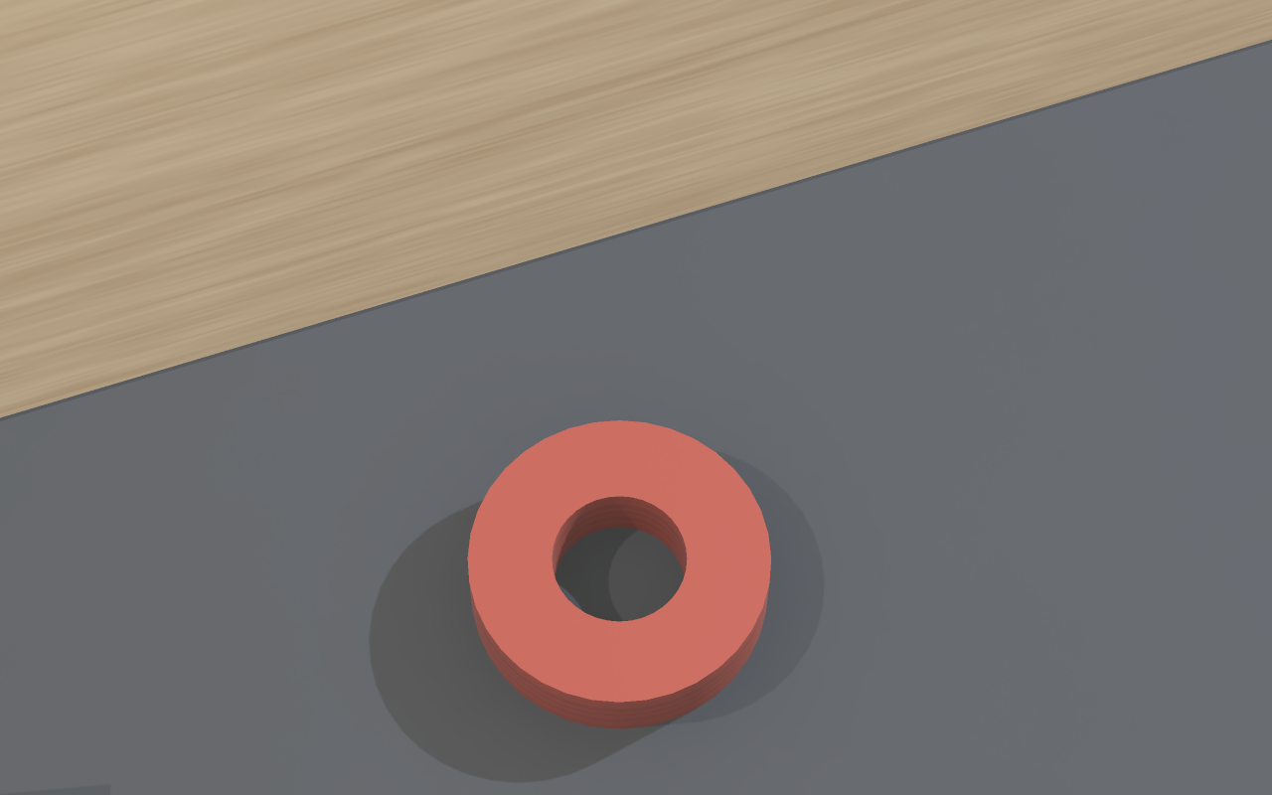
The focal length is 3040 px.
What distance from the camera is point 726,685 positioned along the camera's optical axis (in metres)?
0.728

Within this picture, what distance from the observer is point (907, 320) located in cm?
77.0

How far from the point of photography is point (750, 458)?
75.3 cm

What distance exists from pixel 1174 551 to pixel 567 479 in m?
0.149

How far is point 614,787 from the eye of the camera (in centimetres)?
71.7

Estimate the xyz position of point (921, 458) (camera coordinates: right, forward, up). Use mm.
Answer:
(71, 753, -15)

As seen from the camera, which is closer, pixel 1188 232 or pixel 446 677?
pixel 446 677

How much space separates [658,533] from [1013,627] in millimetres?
89

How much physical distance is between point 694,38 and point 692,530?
1.940ft

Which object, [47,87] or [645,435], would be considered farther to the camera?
[47,87]

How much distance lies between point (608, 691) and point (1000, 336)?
0.468ft

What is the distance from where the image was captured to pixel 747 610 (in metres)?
0.716

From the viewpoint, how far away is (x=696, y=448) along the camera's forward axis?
733 mm

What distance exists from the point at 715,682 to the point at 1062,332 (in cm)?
13.2

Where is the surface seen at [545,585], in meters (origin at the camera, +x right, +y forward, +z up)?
(-0.021, 0.718, -0.044)

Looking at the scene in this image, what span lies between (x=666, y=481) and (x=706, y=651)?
4.4 cm

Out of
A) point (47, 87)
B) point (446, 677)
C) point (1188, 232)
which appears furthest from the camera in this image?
point (47, 87)

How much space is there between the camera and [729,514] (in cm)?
72.6

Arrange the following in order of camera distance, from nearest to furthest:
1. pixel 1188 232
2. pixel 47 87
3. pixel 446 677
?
pixel 446 677 → pixel 1188 232 → pixel 47 87

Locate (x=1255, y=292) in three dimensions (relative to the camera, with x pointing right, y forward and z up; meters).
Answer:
(0.157, 0.774, 0.027)

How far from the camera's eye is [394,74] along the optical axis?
123.2cm

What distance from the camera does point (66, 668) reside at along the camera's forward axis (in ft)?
2.391
